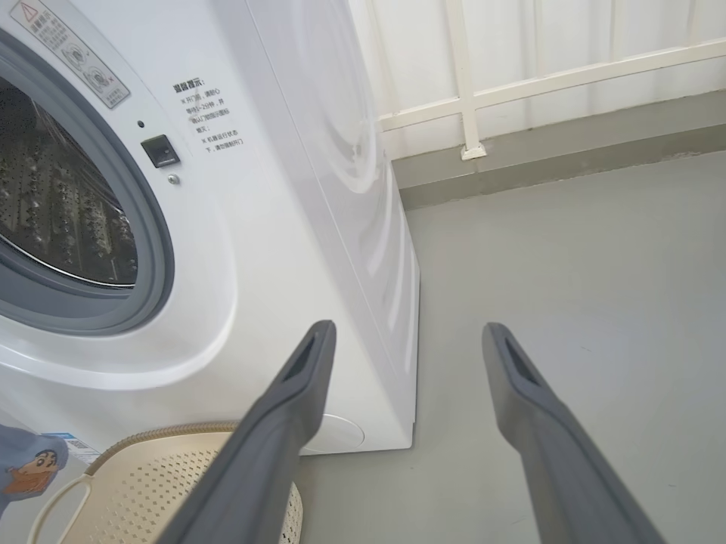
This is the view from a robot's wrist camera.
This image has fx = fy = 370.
How far is the washing machine at [277, 249] from where the picture was taken? Round it.
Answer: 32cm
How much distance separates the camera from the spot at [463, 313]? Round it.
Answer: 69cm
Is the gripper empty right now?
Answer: Yes, there's nothing between the two gray fingers.
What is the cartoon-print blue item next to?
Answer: It's next to the cream perforated basket, at the left edge of the view.
Which is more close to camera, the spot at [371, 208] or the spot at [407, 75]?
Answer: the spot at [371, 208]
Distance of the washing machine at [277, 249] relative to the spot at [463, 313]? Round it.
Answer: 46cm
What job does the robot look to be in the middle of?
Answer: It looks like a laundry task, probably loading or unloading the washer.
